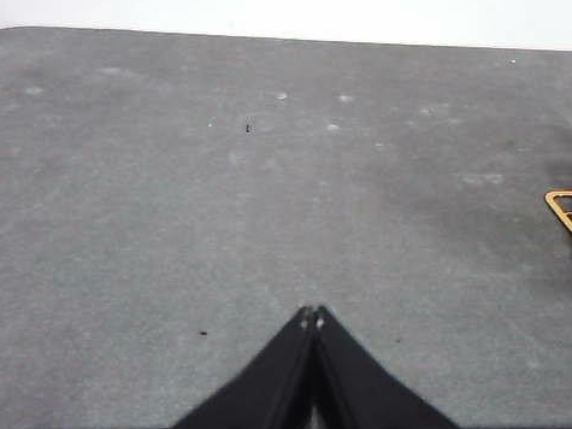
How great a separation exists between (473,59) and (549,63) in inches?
3.68

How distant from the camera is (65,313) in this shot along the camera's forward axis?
0.294 m

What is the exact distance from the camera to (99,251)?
33.8 centimetres

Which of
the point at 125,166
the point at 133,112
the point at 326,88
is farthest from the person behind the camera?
the point at 326,88

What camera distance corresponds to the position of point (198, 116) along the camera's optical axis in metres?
0.501

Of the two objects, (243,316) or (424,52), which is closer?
(243,316)

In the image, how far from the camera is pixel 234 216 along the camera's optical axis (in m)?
0.372

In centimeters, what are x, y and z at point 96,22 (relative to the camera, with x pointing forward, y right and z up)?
(69.9, -23.6, 24.1)

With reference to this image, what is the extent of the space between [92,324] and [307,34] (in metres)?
0.514

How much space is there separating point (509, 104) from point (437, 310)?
330mm

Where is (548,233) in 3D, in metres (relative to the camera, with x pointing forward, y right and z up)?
(0.365, 0.178, -0.013)

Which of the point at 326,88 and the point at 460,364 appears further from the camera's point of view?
the point at 326,88

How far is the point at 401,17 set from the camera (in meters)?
0.680

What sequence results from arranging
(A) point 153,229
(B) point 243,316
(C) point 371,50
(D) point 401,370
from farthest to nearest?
1. (C) point 371,50
2. (A) point 153,229
3. (B) point 243,316
4. (D) point 401,370

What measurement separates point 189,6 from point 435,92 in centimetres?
32.5

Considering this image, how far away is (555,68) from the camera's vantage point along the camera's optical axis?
2.096 ft

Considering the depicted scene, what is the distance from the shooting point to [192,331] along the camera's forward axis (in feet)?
0.935

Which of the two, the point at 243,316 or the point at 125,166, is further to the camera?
the point at 125,166

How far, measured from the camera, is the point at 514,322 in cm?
29.5

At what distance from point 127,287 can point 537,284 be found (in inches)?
9.42

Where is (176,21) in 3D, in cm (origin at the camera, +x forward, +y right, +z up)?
(69.4, -13.7, 24.2)

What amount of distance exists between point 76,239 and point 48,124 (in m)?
0.175

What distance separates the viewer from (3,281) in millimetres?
315
